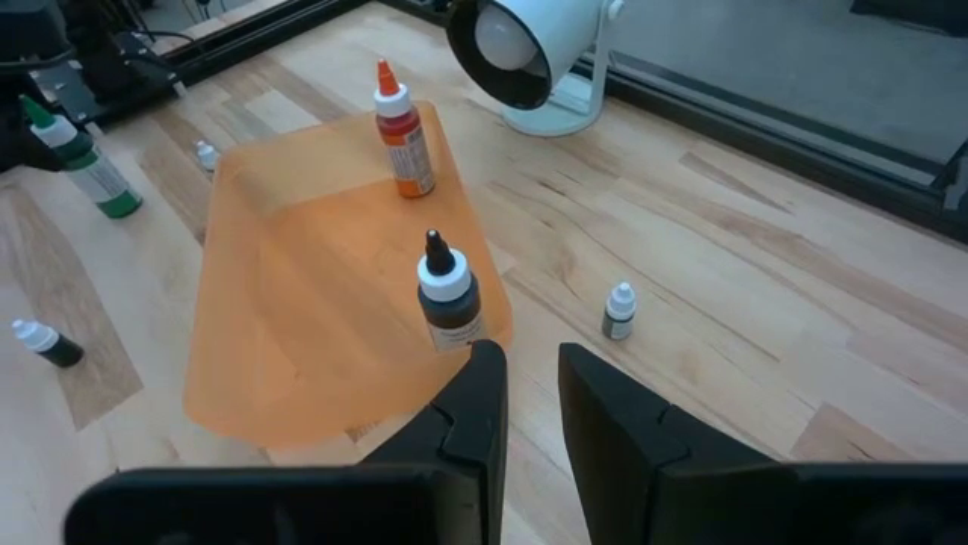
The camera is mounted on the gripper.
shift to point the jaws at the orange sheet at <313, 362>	0.135 meters left / 0.124 meters down.
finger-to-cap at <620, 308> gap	0.217 meters.
